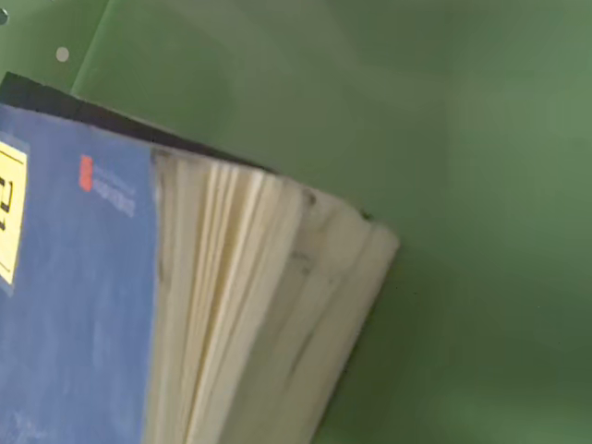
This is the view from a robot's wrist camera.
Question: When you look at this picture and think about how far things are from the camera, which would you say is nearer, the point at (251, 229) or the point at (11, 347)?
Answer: the point at (251, 229)

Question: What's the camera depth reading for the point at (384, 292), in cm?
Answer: 12.9 cm

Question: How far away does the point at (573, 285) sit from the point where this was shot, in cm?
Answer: 11.0 cm

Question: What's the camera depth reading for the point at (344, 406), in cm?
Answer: 12.6 cm

